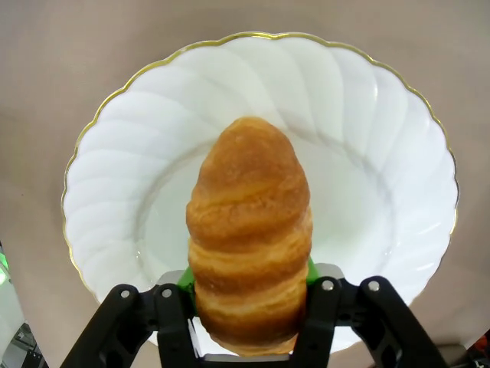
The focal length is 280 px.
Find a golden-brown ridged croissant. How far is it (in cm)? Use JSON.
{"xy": [248, 229], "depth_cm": 8.9}
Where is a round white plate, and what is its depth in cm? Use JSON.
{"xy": [122, 192], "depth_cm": 11.8}
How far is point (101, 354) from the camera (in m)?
0.068
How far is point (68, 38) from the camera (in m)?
0.092
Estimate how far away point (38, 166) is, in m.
0.121
